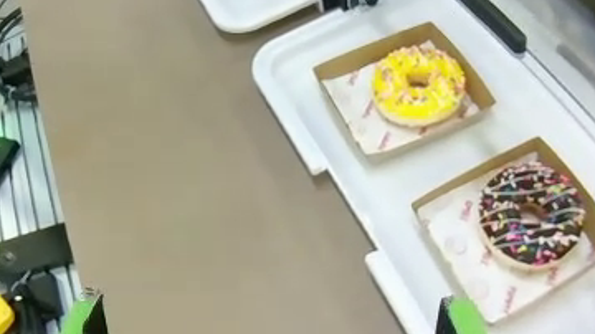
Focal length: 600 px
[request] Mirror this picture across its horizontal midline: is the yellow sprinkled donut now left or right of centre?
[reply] right
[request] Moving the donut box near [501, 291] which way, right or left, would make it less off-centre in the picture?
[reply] left
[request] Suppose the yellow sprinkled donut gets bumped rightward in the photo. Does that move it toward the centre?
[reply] no
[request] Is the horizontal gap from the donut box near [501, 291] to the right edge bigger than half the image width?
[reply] no
